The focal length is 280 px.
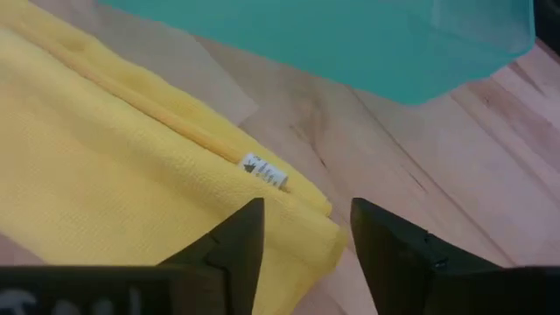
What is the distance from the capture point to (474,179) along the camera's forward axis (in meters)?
0.185

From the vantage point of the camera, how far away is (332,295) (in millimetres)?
149

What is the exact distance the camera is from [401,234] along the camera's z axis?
7.3cm

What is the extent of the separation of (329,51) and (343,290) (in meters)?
0.150

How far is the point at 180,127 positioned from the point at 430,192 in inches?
5.94

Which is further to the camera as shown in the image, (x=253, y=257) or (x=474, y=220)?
(x=474, y=220)

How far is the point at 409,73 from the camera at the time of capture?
0.197 meters

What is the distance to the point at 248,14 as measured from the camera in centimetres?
19.3

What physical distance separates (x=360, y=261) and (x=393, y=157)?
10.1cm

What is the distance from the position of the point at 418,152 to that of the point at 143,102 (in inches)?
6.49

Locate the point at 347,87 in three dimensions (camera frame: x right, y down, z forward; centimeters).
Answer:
(4.4, -4.8, 18.9)

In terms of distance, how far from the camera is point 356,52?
7.77 inches

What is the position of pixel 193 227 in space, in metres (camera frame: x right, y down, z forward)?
(-0.041, 0.032, 0.133)

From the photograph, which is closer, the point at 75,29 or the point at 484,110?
the point at 75,29

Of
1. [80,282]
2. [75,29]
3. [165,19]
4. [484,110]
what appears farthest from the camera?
[484,110]

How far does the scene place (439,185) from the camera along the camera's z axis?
0.588 ft

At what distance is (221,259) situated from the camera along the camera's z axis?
0.061m

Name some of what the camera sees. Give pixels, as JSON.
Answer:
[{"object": "small white tag", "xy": [262, 171]}]
